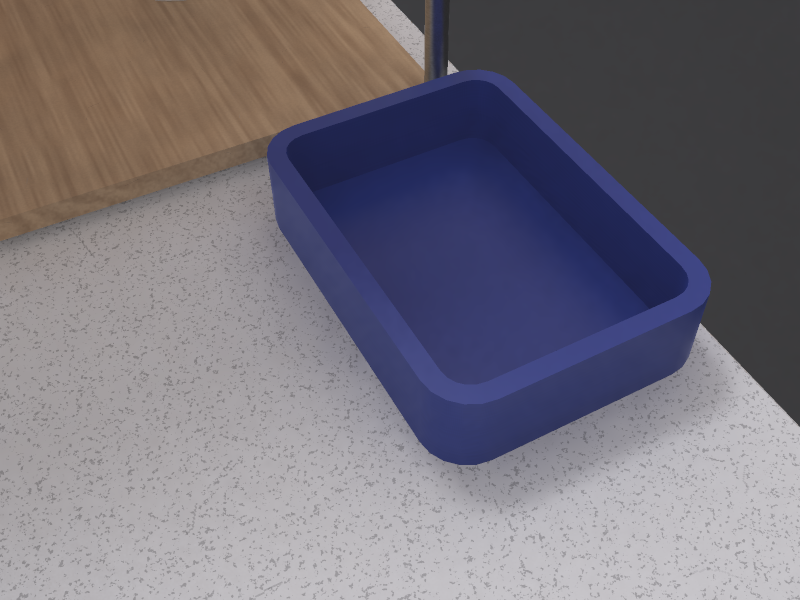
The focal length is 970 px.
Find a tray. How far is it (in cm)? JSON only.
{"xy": [483, 262], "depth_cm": 35.3}
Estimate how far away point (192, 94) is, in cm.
40.7
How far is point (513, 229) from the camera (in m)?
0.364
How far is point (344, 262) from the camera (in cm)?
31.4
